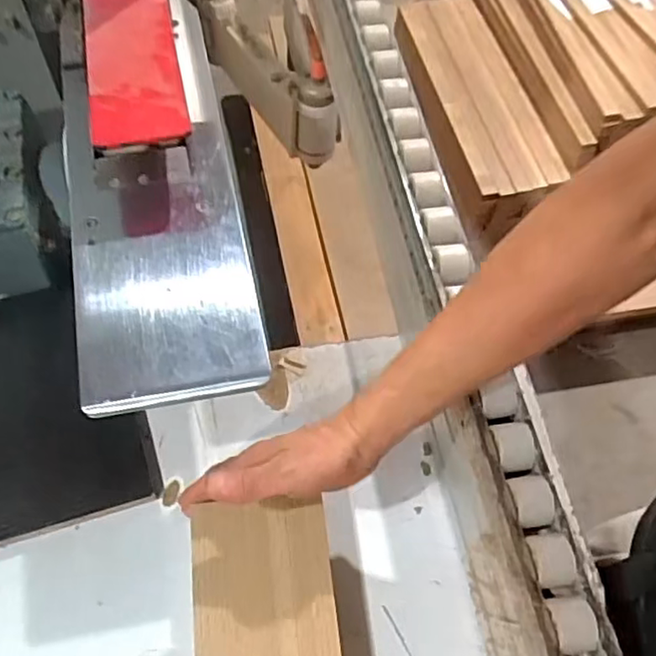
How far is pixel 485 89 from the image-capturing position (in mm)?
1787

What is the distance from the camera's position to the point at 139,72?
593 mm

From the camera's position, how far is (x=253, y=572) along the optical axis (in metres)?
0.46

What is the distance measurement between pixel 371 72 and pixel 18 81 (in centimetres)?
45.8

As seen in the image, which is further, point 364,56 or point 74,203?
point 364,56

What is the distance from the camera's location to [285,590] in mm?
455

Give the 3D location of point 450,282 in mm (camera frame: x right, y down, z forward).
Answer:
(98, -33, 536)

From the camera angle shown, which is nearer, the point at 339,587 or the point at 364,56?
the point at 339,587

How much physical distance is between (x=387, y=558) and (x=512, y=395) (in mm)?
173

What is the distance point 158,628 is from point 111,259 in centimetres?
30.5

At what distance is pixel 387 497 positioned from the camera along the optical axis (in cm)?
55.1

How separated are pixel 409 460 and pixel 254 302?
0.672 feet

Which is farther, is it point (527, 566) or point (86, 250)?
point (86, 250)

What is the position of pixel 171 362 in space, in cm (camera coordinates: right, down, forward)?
(-11.7, 2.7, 47.1)

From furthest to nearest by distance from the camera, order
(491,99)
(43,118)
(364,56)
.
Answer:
(491,99), (43,118), (364,56)

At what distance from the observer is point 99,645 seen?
47.1 centimetres

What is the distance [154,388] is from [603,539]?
0.42 meters

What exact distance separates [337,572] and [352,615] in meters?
0.04

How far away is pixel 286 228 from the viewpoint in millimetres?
1829

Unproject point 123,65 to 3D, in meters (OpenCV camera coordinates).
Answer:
(-0.182, -0.226, 0.598)

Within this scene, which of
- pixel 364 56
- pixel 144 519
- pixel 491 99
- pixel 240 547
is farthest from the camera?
pixel 491 99

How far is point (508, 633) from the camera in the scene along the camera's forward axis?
0.43 metres

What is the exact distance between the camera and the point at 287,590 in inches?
17.93
